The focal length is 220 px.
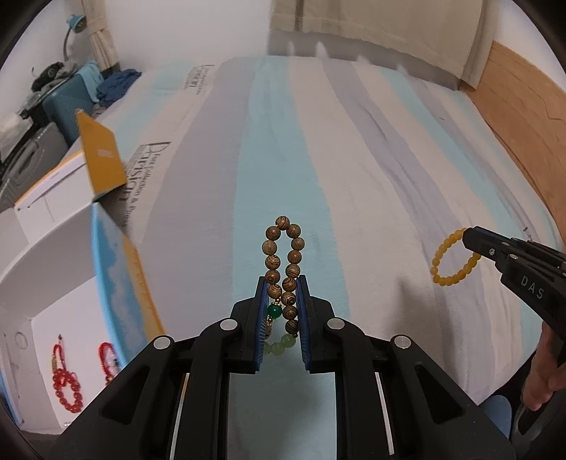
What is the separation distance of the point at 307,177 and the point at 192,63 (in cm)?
89.1

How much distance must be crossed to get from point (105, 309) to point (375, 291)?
29.9cm

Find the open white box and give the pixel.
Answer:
(46,283)

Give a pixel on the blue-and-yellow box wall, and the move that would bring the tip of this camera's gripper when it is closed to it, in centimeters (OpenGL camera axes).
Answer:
[120,269], offset (-17.3, -0.5, -5.5)

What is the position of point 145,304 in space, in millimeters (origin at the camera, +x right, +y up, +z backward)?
(-163, -86, -215)

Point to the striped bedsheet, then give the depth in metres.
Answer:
[354,159], 0.414 metres

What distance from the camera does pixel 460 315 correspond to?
0.236 meters

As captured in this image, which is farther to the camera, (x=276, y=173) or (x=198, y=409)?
(x=276, y=173)

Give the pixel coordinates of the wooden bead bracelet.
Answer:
(282, 269)

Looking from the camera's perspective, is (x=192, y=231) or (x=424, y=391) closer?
(x=424, y=391)

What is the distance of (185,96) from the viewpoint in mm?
600

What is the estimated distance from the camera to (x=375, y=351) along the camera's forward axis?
0.213 ft

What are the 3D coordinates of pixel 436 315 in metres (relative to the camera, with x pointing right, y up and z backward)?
(0.225, -0.120, -0.239)

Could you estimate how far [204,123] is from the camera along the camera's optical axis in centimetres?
48.3

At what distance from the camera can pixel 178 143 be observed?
0.434m

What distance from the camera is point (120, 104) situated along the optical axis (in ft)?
2.027

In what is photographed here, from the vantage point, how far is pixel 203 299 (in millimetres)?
248

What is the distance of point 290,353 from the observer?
221 millimetres

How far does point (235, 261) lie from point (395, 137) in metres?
0.518

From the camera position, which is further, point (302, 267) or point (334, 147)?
point (334, 147)

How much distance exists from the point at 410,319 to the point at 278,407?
201 mm
